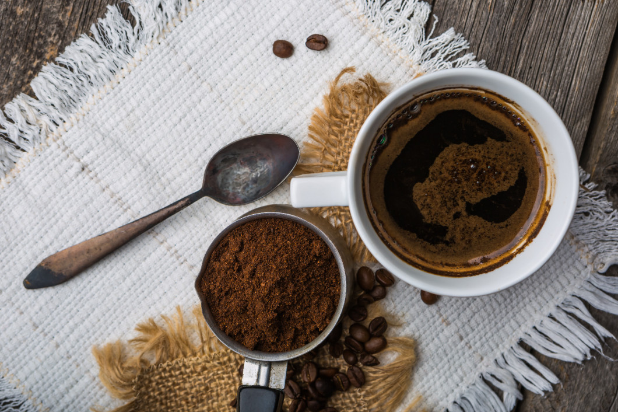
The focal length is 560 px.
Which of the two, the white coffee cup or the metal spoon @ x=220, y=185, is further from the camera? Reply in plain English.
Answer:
Checking the white coffee cup against the metal spoon @ x=220, y=185, the farther from the camera turns out to be the metal spoon.
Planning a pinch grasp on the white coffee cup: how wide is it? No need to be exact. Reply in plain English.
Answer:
To fit around the white coffee cup, the fingers should spread 9 centimeters.
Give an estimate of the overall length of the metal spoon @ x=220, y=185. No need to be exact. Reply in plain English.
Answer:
In real life, the metal spoon @ x=220, y=185 is about 15 centimeters long.
